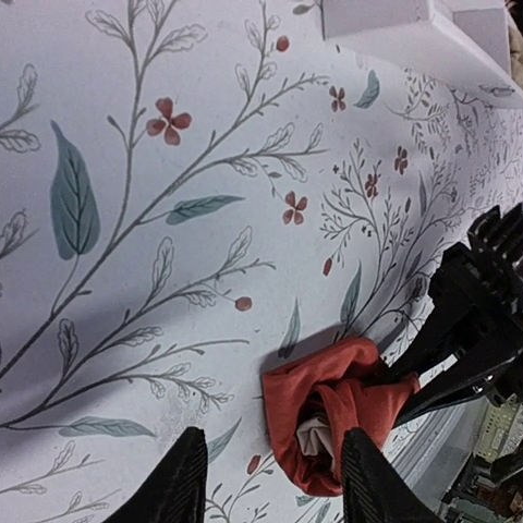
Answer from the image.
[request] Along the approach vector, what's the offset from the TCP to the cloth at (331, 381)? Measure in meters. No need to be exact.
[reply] 0.06m or so.
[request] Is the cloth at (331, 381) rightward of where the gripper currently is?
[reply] Yep
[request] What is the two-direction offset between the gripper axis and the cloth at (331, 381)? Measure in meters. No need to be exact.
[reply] It's 0.03m right and 0.04m down.
